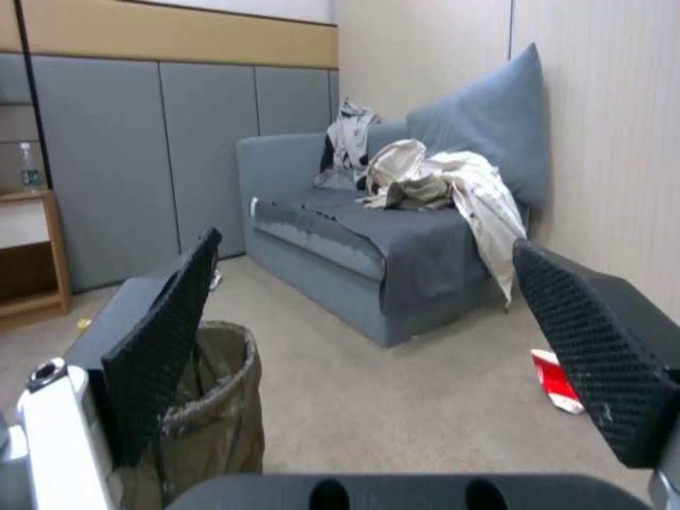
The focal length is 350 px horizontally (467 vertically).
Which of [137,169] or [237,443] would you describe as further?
[137,169]

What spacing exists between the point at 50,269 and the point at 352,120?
160.2 centimetres

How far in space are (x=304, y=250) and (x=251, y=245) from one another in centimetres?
69.2

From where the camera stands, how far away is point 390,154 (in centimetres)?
148.6

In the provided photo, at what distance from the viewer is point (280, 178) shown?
78.08 inches

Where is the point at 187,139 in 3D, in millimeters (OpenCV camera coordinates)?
(-831, -483, 1874)

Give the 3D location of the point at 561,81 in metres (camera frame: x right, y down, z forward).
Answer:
(0.776, -0.464, 1.196)

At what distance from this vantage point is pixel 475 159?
1.270 metres

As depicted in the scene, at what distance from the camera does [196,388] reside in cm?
63.0

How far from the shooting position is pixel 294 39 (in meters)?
2.094

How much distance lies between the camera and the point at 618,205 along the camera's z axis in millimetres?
1106

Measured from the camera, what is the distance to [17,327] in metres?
1.397

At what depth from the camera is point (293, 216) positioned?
4.666ft

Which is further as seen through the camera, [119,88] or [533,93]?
[119,88]

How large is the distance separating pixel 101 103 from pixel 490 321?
74.19 inches

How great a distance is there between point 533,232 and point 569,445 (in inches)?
32.06

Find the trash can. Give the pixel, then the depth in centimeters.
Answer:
[213, 404], 42.3 centimeters

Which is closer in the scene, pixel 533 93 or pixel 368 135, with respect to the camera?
pixel 533 93
